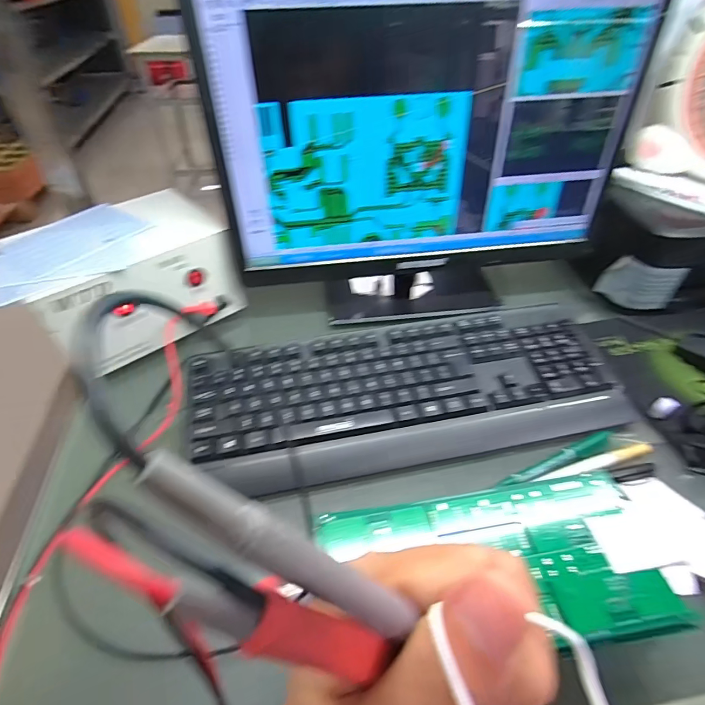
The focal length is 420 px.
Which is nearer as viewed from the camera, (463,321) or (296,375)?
(296,375)

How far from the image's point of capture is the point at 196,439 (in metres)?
0.38

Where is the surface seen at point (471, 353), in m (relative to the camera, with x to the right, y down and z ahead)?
(0.128, 0.000, 0.451)

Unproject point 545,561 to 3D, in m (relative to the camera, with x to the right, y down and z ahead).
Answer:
(0.130, 0.141, 0.283)

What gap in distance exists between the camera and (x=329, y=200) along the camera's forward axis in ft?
1.49

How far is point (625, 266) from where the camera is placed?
52.0cm

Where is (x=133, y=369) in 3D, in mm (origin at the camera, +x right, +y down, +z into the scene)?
(-248, 19, 474)

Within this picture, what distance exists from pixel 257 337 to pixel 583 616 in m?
0.42

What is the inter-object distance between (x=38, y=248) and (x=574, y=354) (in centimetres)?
58.2

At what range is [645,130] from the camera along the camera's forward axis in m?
0.55

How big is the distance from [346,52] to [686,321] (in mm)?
788

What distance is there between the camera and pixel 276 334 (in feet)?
1.77

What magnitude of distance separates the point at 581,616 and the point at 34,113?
0.67m

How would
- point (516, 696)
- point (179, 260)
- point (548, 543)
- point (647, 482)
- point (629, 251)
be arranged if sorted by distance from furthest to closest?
point (629, 251), point (179, 260), point (647, 482), point (548, 543), point (516, 696)

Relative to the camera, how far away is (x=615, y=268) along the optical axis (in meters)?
0.53

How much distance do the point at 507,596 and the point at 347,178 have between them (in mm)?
421

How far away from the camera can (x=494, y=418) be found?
407mm

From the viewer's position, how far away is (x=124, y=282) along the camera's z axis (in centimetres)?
42.3

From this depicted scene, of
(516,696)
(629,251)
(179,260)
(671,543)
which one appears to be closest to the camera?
(516,696)

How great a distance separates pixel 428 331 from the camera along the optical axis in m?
0.47

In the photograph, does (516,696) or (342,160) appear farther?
(342,160)

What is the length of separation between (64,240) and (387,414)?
1.295ft

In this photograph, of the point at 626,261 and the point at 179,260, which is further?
the point at 626,261
